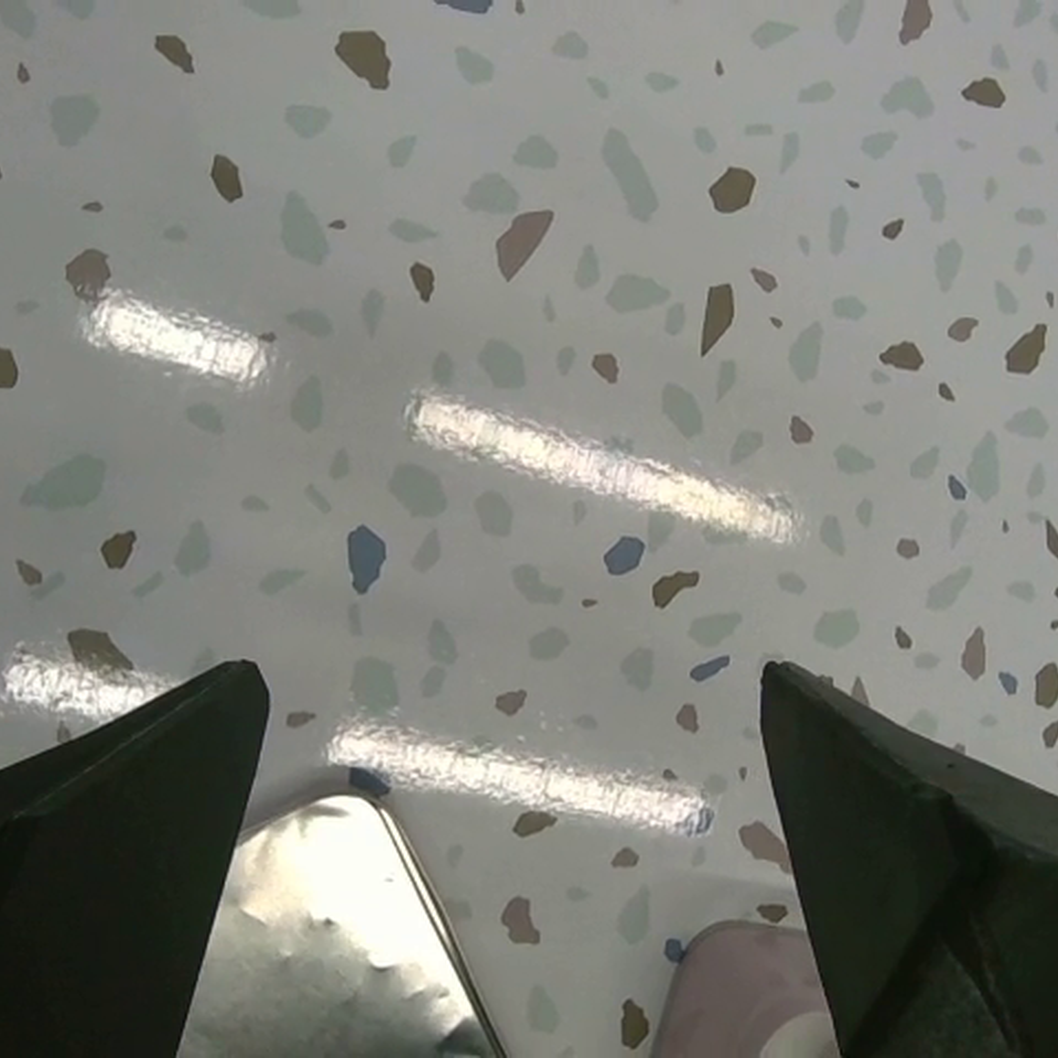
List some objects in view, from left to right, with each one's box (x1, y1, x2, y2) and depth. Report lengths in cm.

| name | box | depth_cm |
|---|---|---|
| silver metal tray | [179, 796, 505, 1058] | 28.3 |
| purple tray | [652, 921, 840, 1058] | 29.0 |

